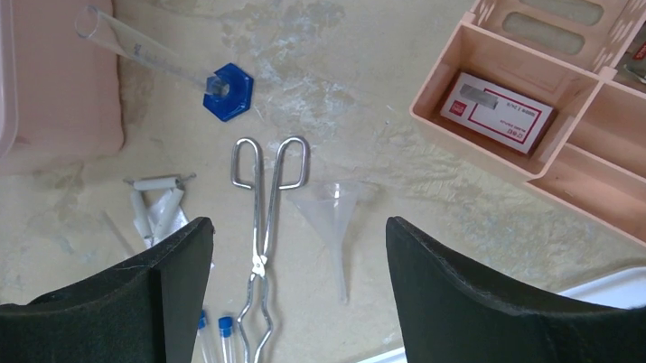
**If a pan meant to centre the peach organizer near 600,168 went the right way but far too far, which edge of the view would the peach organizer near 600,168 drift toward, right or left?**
left

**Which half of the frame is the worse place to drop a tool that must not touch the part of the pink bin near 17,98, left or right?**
left

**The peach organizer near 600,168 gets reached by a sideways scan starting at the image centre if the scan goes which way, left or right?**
right

